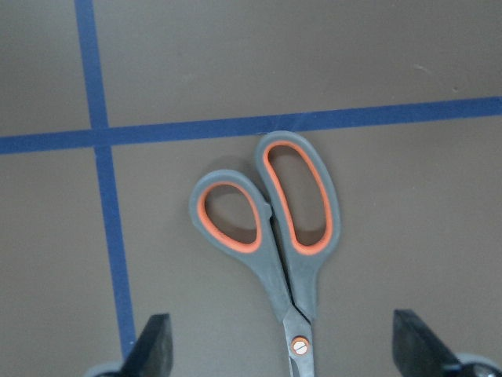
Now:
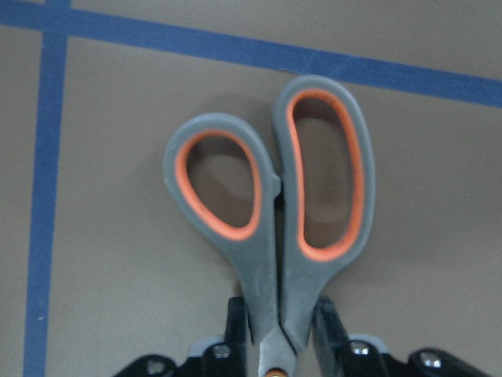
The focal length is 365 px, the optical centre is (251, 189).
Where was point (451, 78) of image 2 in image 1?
[378, 111]
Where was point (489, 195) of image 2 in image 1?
[429, 185]
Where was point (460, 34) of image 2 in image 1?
[377, 79]
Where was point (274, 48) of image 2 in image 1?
[250, 120]
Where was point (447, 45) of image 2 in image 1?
[370, 89]
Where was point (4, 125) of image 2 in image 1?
[81, 214]
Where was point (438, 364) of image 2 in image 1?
on the gripper
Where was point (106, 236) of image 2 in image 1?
[165, 274]
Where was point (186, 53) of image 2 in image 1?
[191, 138]
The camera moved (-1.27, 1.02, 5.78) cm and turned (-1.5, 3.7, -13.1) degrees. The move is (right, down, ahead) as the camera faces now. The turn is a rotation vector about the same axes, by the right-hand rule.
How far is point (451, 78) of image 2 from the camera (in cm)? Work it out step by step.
Same point in image 1: (378, 111)
Lens distortion: small
Corrected for the turn = (378, 111) rotated by (1.5, -3.7, 13.1) degrees = (368, 131)
Parallax in x = 368 - 451 = -83 px
Pixels from centre = 368 - 251 = 117 px
Depth = (focal length · move right - pixels from centre · move ahead) / parallax = (365 · (-1.27) - 117 · 5.78) / (-83) = (-463.55 - 676.26) / (-83) = -1139.81 / (-83) = 13.7 cm
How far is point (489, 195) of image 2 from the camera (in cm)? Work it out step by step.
Same point in image 1: (429, 185)
Lens distortion: small
Corrected for the turn = (429, 185) rotated by (1.5, -3.7, 13.1) degrees = (398, 212)
Parallax in x = 398 - 489 = -91 px
Pixels from centre = 398 - 251 = 147 px
Depth = (focal length · move right - pixels from centre · move ahead) / parallax = (365 · (-1.27) - 147 · 5.78) / (-91) = (-463.55 - 849.66) / (-91) = -1313.21 / (-91) = 14.4 cm
